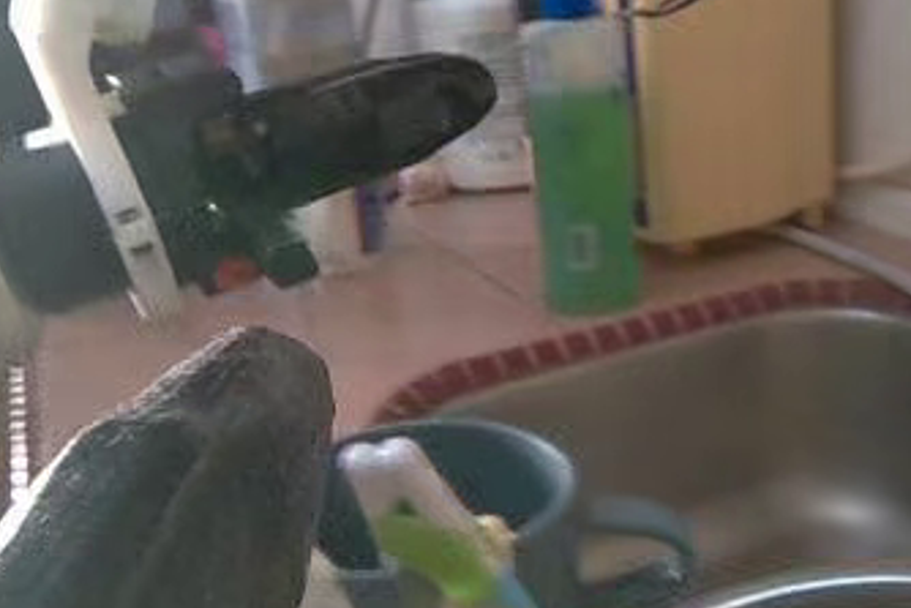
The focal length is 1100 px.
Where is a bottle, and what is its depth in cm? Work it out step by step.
Pixel: (576, 64)
Opposite edges: (533, 146), (631, 136)
Apparent size = sqrt((631 - 533)^2 + (146 - 136)^2) = 99 px
Physical size ≈ 5.8 cm
Distance = focal length * physical size / apparent size = 1100 * 5.8 / 99 = 64.4 cm
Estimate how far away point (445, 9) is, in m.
0.946
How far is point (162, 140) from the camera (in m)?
0.286
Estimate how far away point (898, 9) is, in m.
0.727
